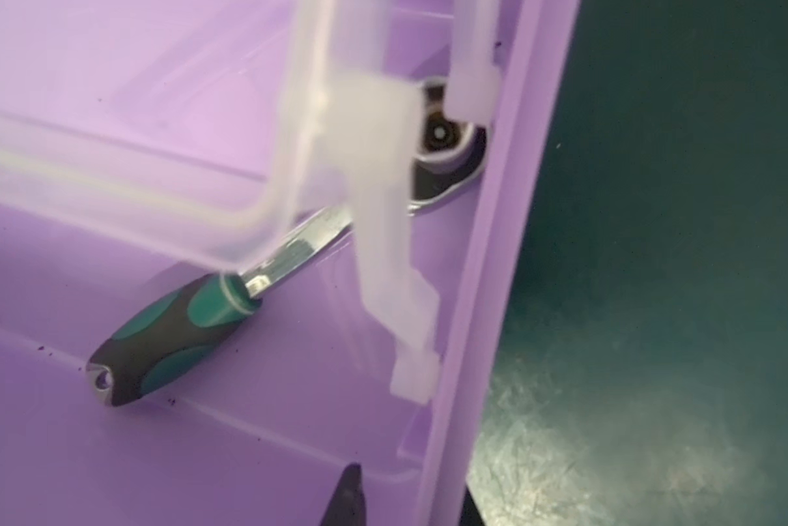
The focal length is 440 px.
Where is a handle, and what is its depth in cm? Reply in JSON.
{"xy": [178, 330], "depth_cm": 13.7}
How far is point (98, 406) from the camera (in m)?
0.152
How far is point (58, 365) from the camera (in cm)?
16.4
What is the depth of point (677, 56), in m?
0.116
